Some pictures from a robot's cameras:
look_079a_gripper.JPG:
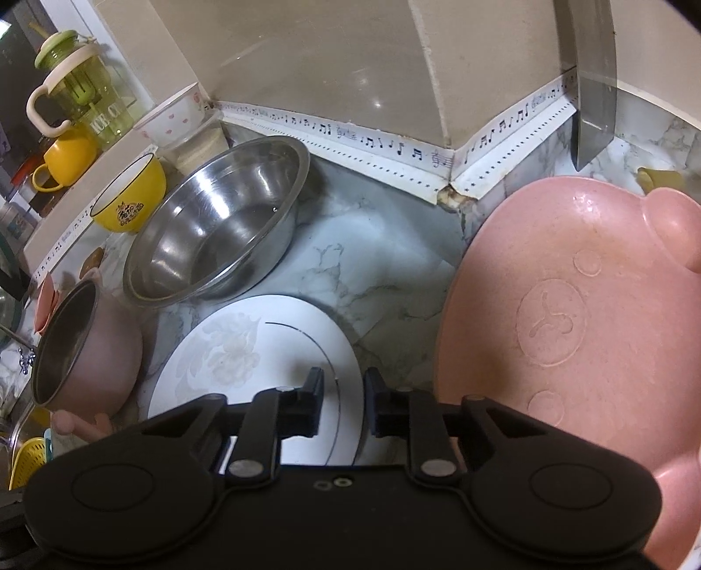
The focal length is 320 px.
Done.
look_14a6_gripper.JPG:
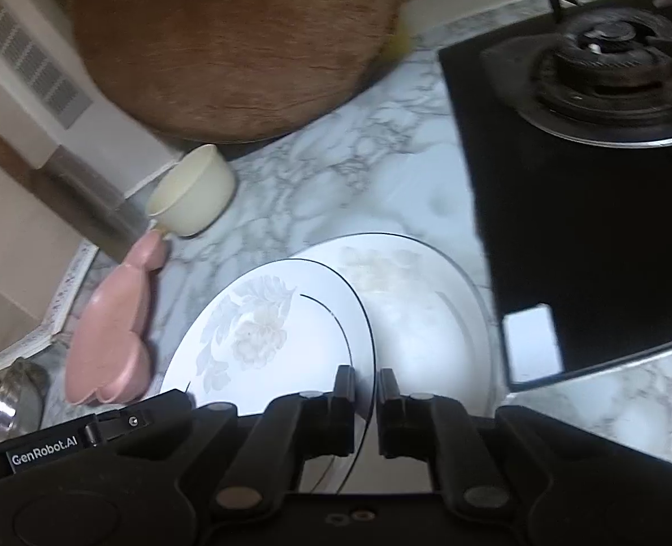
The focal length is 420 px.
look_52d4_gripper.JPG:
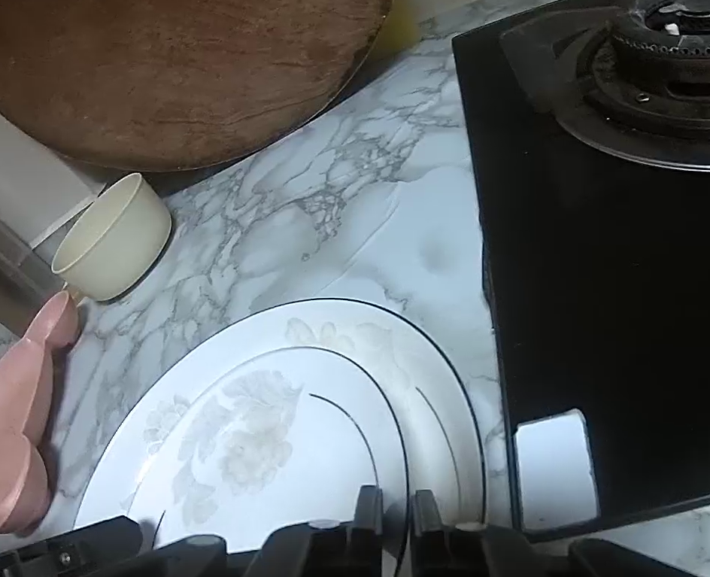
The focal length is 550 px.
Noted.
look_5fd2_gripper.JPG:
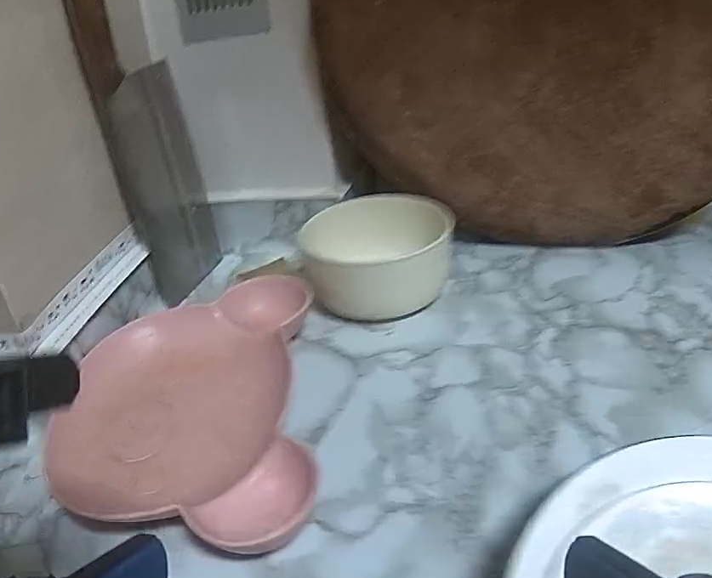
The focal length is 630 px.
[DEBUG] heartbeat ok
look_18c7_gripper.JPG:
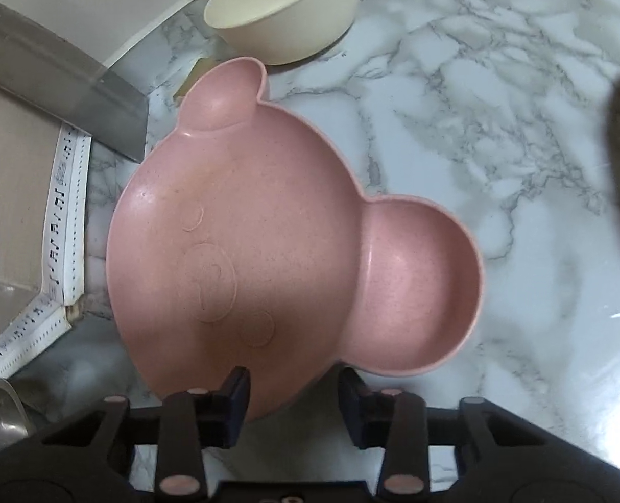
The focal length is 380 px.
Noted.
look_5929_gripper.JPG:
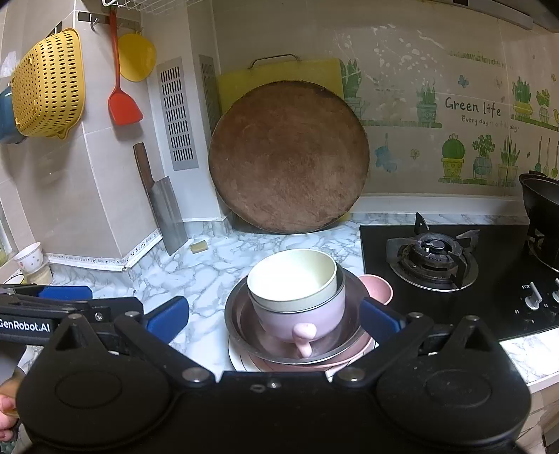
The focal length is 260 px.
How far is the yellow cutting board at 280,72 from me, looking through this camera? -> 57.3cm
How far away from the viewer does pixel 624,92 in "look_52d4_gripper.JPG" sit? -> 25.1cm
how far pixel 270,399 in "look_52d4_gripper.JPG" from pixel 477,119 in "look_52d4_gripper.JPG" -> 20.7cm
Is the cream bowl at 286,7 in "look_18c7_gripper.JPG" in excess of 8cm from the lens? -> yes
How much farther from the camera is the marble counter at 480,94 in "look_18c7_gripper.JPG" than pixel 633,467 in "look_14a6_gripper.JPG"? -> 13.1cm
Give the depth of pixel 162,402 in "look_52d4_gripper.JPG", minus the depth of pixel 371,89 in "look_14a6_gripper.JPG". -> -20.5cm
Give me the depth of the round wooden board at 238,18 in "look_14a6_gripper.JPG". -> 37.3cm
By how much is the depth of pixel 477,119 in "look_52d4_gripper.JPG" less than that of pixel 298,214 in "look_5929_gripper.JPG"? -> 31.4cm
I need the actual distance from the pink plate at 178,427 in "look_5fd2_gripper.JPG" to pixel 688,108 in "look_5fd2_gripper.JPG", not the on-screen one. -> 43.2cm
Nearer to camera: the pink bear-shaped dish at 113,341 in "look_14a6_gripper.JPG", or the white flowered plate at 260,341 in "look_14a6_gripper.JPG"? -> the white flowered plate
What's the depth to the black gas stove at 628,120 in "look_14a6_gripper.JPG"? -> 21.4cm
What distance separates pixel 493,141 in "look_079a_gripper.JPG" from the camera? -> 15.1cm
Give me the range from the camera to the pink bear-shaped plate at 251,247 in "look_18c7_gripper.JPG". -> 20.9cm
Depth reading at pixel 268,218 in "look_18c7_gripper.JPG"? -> 21.0cm
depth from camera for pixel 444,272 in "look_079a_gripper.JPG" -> 18.7cm
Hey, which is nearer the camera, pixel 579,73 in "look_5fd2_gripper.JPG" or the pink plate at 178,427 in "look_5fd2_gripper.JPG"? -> the pink plate at 178,427 in "look_5fd2_gripper.JPG"
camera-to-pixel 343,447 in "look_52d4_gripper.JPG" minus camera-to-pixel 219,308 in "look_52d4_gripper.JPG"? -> -15.1cm
